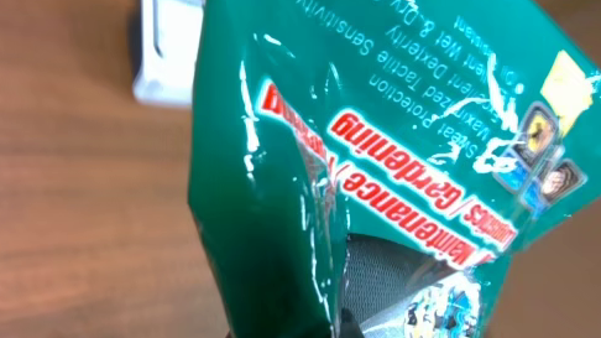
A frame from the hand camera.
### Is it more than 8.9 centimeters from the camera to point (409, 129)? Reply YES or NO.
YES

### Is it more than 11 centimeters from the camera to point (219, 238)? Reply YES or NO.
NO

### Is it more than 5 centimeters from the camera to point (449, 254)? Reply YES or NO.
YES

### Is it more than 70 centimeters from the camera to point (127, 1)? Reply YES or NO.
NO

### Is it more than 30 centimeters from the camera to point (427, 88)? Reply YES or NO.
NO

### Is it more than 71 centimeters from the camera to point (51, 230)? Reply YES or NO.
NO

